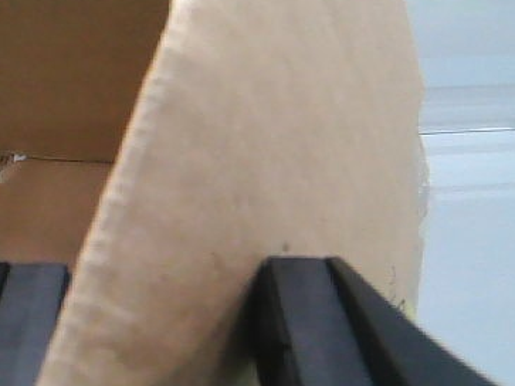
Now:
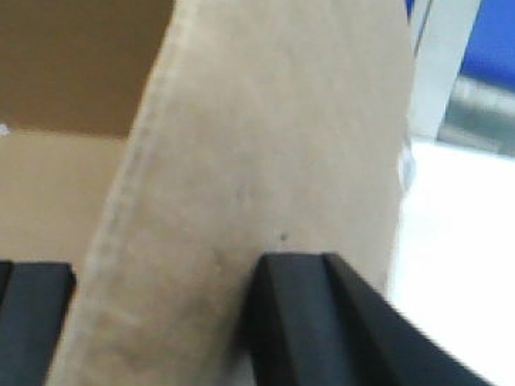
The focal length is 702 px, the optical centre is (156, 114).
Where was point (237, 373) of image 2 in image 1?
[240, 382]
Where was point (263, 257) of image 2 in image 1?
[264, 262]
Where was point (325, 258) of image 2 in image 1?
[329, 262]
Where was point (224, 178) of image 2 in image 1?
[225, 181]
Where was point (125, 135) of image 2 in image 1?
hidden
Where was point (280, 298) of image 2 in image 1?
[280, 297]
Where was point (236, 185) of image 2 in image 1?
[236, 188]
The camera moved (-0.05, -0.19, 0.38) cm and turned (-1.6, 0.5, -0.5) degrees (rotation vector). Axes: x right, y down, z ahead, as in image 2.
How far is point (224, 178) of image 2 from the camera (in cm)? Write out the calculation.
In image 1: (225, 181)
Lens distortion: small
Corrected for the turn = (225, 181) rotated by (1.6, -0.5, 0.5) degrees = (218, 162)
Shift in y = 162 - 178 = -16 px
Pixels from centre = 162 - 114 = 48 px
Depth = (focal length * move down - pixels from centre * move ahead) / shift = (702 * (-0.19) - 48 * 0.38) / (-16) = (-133.38 - 18.24) / (-16) = -151.62 / (-16) = 9.5 cm
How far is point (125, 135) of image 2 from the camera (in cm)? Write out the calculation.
In image 1: hidden, so can't triangulate
Depth ≈ 36.4 cm
